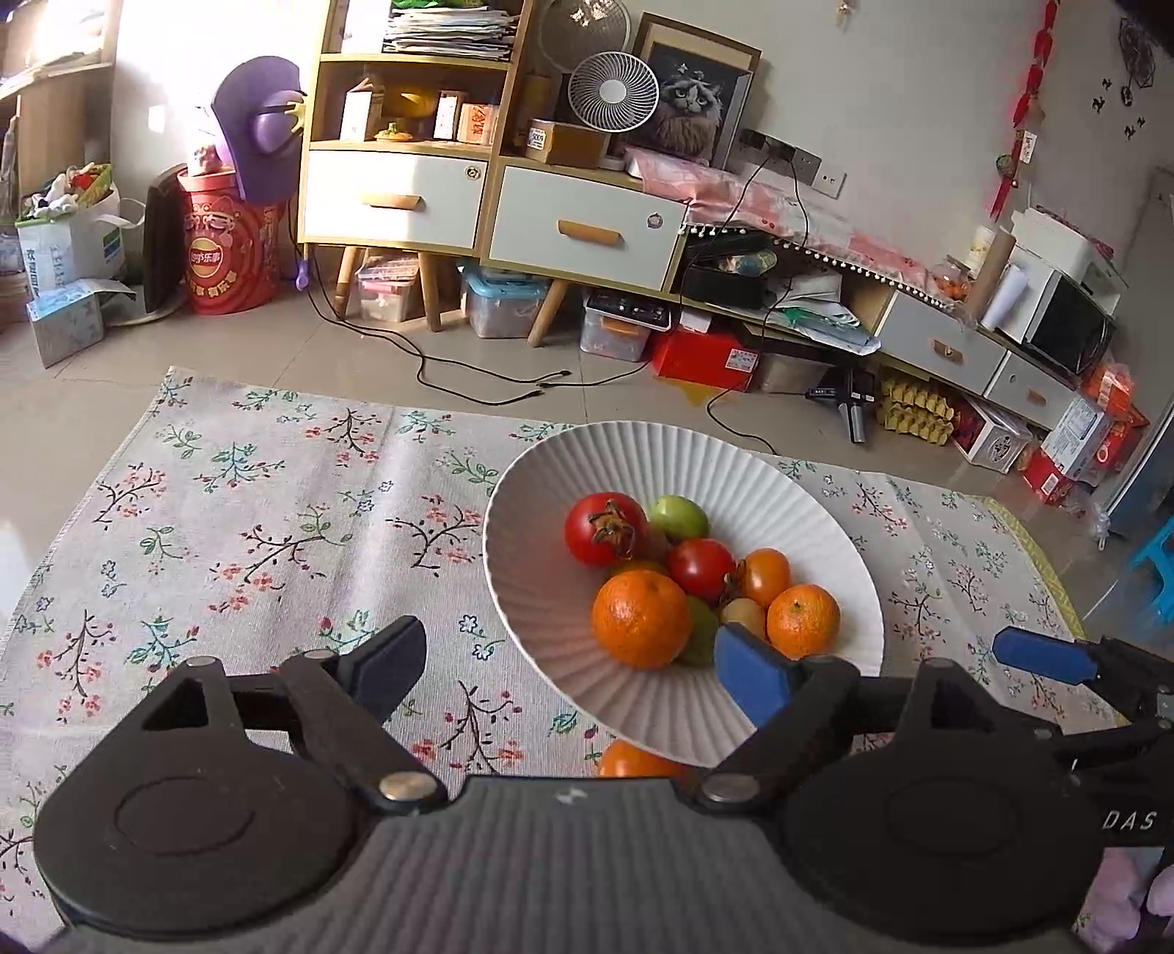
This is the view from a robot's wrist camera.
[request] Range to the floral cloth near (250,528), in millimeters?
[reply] Close to 254 mm.
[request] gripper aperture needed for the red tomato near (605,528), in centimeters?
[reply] 3.7 cm or so.
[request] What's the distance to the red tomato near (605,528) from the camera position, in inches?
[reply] Close to 9.5 in.
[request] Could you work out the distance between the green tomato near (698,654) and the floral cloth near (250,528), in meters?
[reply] Best guess: 0.235 m.
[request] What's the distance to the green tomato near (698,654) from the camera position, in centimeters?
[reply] Approximately 24.1 cm.
